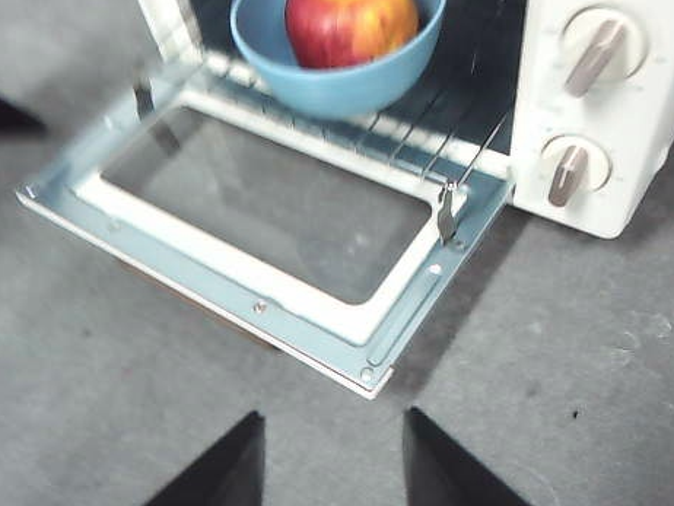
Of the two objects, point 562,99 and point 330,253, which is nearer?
point 562,99

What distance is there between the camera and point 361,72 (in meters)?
0.341

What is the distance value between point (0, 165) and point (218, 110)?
185 millimetres

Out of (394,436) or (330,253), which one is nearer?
(394,436)

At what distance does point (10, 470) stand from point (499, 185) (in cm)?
33.2

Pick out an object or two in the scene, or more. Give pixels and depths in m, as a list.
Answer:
- bowl [350, 88]: 0.351 m
- apple [353, 10]: 0.351 m
- door [202, 269]: 0.377 m

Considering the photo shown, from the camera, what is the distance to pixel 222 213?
473 mm

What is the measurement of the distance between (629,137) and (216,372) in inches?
10.27

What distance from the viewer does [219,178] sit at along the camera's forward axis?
49.5 cm

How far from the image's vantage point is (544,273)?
40.9cm

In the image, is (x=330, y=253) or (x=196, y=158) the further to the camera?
(x=196, y=158)

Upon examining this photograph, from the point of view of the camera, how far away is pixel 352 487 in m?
0.346

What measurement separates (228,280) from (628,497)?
23.6cm

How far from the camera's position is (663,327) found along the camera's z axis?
37.8cm

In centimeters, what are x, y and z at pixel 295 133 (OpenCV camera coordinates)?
(-3.0, -8.6, 47.6)

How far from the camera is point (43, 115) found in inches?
22.18

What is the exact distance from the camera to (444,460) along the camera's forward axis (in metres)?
0.098

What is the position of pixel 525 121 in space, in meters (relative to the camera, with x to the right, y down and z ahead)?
(0.101, -0.070, 0.356)
